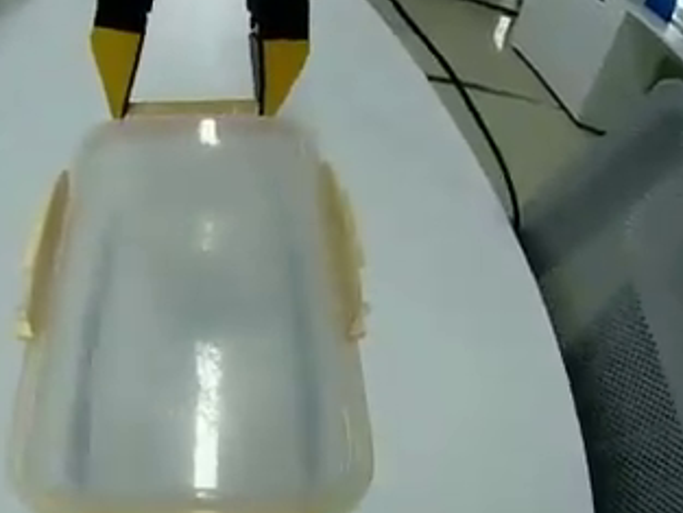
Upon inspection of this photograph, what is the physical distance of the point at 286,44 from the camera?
0.18 meters

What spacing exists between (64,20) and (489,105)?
6.428ft

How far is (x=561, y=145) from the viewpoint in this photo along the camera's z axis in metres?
2.01

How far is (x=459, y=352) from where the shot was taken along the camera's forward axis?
0.24m

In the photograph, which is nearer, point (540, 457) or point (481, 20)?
point (540, 457)

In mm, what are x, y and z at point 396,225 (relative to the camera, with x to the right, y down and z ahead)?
(34, -19, 285)

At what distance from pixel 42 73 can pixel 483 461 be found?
0.45m

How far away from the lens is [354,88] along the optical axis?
37.5cm

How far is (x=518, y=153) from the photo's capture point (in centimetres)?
183.5

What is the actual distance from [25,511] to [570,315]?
1.102 ft

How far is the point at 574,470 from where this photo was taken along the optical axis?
0.704ft

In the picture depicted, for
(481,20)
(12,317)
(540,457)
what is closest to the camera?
(12,317)

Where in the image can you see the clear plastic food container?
(193,326)

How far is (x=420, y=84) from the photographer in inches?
15.92

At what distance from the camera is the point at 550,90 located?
2.38m

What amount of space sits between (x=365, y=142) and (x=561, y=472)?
0.25 metres

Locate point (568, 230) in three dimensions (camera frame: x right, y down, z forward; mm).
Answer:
(160, -23, 295)

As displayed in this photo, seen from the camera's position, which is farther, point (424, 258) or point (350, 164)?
point (350, 164)
